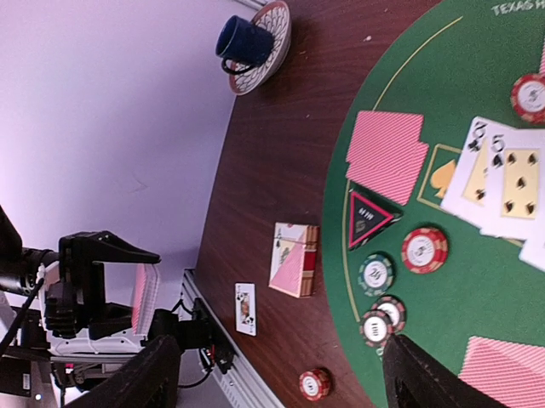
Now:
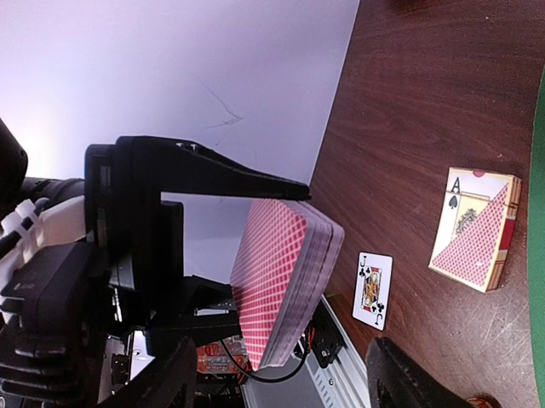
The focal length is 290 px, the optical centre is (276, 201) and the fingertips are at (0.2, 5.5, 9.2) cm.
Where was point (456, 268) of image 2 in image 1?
[283, 285]
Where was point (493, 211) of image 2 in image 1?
[297, 247]
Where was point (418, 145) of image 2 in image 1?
[264, 206]
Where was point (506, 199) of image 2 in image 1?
[303, 240]
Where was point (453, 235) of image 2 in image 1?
[279, 265]
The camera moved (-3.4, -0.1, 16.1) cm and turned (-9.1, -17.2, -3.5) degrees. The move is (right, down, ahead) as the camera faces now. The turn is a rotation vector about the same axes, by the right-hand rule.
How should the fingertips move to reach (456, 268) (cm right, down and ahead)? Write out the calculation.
In image 1: (283, 285)
Lens distortion: too large to triangulate
Depth ≈ 20.2 cm
Right of the camera ≈ 14.7 cm
Down from the camera ≈ 5.5 cm
Offset = (right, down, depth) − fingertips = (14.7, 5.5, 20.2) − (0.2, 5.5, 9.2) = (14.5, 0.0, 11.0) cm
Would closing now pinch that exact spot? no
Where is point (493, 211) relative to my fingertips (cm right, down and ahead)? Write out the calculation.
In image 1: (297, 247)
Lens distortion: too large to triangulate
Depth ≈ 17.5 cm
Right of the camera ≈ 16.3 cm
Down from the camera ≈ 0.7 cm
Offset = (right, down, depth) − fingertips = (16.3, 0.7, 17.5) − (0.2, 5.5, 9.2) = (16.1, -4.8, 8.3) cm
Would closing now pinch that exact spot? no
